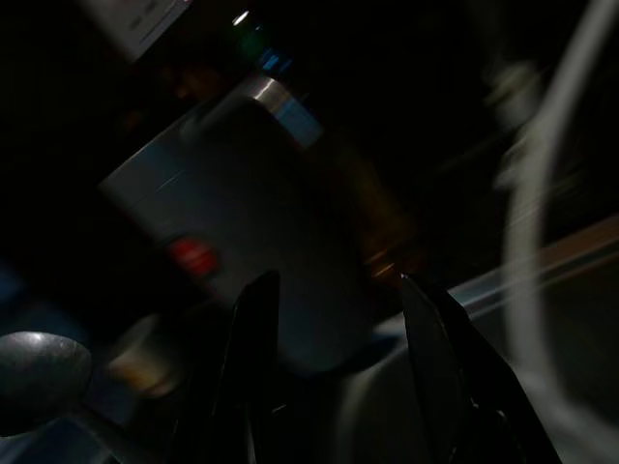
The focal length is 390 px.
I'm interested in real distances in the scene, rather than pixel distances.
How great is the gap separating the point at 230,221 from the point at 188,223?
0.104ft

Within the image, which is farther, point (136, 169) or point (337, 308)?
point (337, 308)

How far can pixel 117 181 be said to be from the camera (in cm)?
28.3

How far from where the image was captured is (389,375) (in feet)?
1.196

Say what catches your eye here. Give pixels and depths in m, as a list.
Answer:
- grey container (243, 194): 0.298 m

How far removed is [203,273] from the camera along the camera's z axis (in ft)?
1.037

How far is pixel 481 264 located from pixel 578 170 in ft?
0.382

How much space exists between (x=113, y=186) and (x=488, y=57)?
321 mm

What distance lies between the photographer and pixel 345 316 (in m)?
0.365

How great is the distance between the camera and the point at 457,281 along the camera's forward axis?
0.358m

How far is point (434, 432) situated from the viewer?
0.077 m

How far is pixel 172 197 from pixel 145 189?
20 mm

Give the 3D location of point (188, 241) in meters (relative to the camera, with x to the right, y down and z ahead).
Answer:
(-0.092, 0.013, 0.301)

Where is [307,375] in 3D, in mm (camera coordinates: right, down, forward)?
(1, 151, 387)

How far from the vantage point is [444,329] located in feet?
0.257

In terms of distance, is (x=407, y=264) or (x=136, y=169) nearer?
(x=136, y=169)

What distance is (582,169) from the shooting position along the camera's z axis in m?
0.335

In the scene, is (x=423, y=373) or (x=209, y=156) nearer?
(x=423, y=373)
